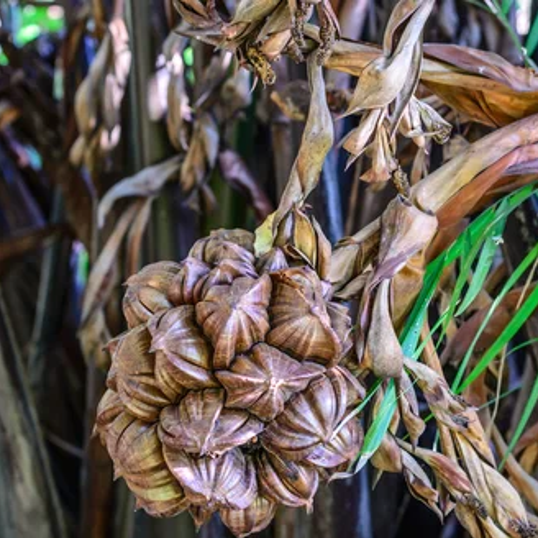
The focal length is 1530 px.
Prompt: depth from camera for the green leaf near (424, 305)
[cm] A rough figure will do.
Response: Approximately 150cm

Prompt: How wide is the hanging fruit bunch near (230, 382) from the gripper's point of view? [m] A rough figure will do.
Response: Approximately 0.26m

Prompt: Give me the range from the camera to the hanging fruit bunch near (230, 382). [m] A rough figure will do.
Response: Approximately 1.32m

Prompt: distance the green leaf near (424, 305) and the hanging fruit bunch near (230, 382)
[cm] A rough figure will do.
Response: Approximately 26cm

